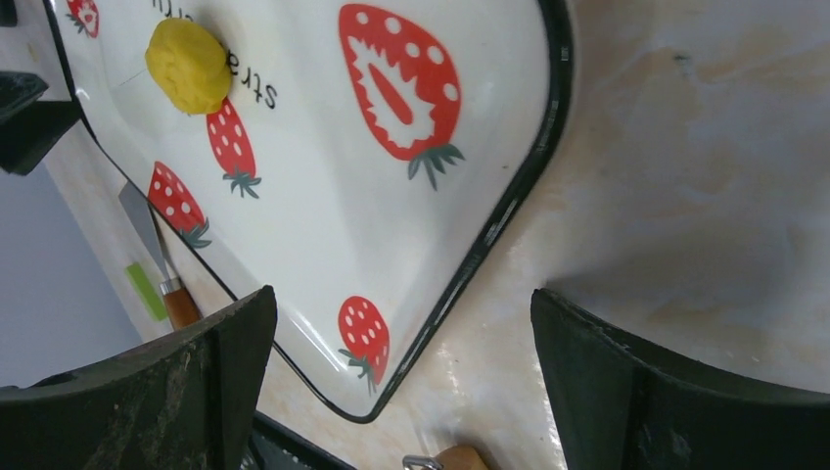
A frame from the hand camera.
| fingertip closer (the strawberry tray at [338, 190] or the yellow dough at [188, 68]) | the strawberry tray |
